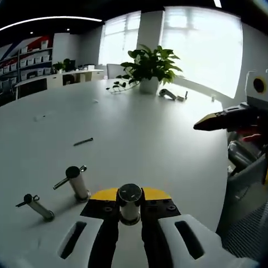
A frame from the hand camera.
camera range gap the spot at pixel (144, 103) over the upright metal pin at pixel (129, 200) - 50.2 centimeters
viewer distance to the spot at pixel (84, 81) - 304.6 centimeters
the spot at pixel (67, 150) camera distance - 23.8 centimeters
